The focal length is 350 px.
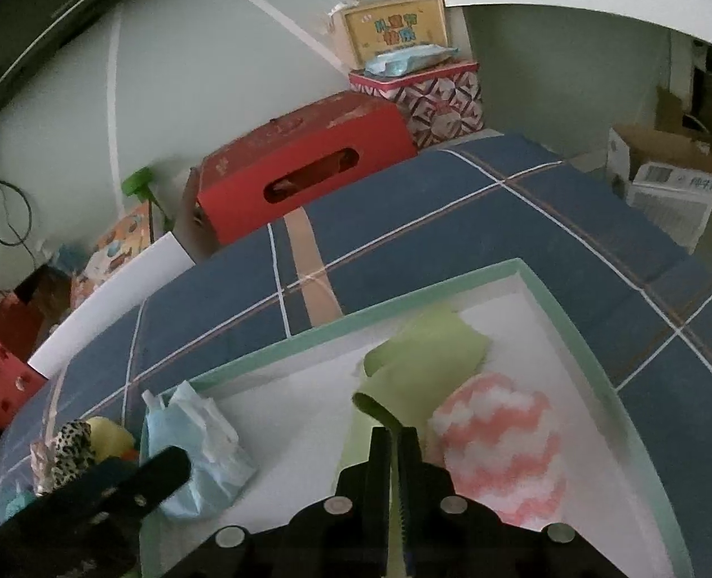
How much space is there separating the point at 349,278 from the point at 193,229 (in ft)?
1.153

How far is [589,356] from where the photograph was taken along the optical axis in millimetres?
149

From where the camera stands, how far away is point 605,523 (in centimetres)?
10.9

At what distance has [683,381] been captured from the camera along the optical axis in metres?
0.135

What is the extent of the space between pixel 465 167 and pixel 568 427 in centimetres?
30.2

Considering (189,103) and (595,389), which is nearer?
(595,389)

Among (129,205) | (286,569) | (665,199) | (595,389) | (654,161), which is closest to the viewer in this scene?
(286,569)

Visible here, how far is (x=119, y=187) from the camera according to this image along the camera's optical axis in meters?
0.628

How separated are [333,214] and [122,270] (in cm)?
32.9

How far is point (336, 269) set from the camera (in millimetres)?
308

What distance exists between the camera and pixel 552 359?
180 millimetres

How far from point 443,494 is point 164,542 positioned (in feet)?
0.720

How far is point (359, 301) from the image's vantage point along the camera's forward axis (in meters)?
0.271

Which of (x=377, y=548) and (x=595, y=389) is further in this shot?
(x=595, y=389)

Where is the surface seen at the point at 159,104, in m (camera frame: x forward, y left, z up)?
(0.565, 0.409, 0.401)

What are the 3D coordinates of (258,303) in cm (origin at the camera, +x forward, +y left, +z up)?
(31.5, 9.1, -1.2)

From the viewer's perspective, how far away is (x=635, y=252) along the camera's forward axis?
0.694 feet
